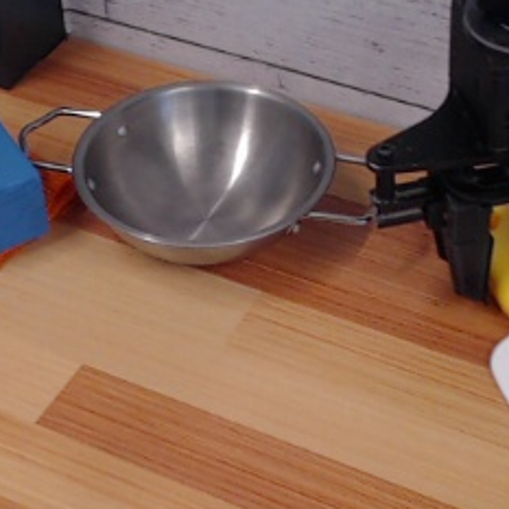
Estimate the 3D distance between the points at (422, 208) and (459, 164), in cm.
2.3
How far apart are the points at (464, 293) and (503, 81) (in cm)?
8.9
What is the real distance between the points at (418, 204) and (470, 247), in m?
0.024
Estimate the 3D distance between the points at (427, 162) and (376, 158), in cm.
1.6
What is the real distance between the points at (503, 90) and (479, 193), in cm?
4.4
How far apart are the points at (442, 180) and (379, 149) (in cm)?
2.4
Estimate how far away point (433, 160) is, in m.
0.426
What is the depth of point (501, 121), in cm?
41.5
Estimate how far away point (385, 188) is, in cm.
43.7
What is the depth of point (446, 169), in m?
0.439
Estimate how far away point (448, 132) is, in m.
0.435
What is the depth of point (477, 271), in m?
0.458
